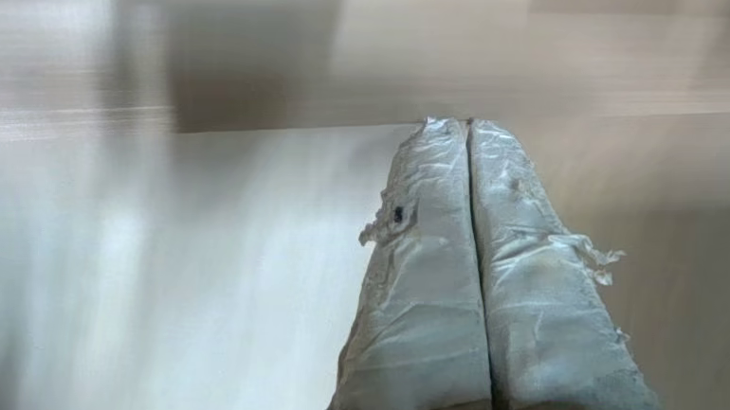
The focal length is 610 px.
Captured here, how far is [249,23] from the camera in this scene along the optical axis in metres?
0.294

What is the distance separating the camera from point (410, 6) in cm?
29.9

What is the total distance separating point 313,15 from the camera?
0.294 m

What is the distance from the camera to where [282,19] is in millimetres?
295

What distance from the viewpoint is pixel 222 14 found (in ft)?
0.955
